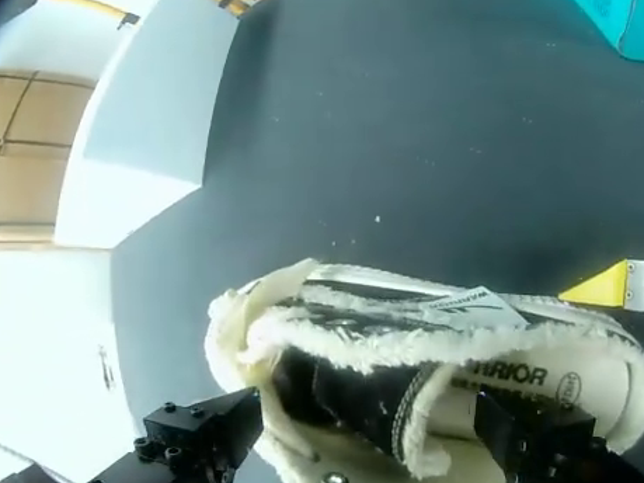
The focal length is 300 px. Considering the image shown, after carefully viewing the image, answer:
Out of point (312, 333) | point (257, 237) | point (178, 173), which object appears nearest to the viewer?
point (312, 333)

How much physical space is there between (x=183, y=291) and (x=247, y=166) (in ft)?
0.496

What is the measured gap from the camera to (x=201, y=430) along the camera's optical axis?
63 mm

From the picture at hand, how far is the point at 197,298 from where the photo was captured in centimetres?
28.0

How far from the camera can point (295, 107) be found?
236 mm

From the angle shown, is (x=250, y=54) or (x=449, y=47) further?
(x=250, y=54)

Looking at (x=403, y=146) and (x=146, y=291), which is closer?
(x=403, y=146)

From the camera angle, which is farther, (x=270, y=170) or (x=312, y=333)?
(x=270, y=170)

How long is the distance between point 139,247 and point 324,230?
13.16 inches

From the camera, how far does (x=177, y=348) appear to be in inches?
11.86

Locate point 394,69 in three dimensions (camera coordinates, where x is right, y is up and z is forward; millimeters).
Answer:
(48, 130, 189)

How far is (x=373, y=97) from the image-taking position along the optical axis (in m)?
0.195

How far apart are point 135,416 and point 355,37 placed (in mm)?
658

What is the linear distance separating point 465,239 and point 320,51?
212 mm

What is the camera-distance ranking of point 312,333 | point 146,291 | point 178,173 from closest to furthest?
point 312,333, point 178,173, point 146,291

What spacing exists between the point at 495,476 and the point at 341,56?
0.295 m

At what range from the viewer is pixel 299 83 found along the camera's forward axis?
0.786 feet

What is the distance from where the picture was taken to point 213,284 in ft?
0.870

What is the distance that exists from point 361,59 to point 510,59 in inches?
4.47

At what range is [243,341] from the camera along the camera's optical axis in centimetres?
12.5

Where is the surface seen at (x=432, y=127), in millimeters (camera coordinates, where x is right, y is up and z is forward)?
(66, 74, 168)

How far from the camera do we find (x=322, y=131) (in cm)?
21.6

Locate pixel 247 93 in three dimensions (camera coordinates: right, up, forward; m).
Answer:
(-0.082, 0.158, 0.281)
